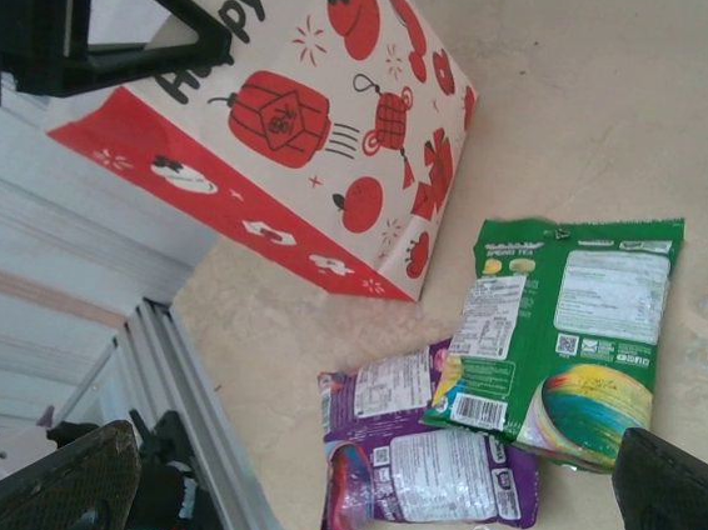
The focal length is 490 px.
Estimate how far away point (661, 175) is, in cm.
32.9
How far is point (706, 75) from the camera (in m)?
0.336
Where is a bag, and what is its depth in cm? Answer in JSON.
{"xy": [313, 146], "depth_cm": 28.8}
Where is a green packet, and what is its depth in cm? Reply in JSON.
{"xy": [552, 361], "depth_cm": 29.4}
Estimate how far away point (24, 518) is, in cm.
6.6
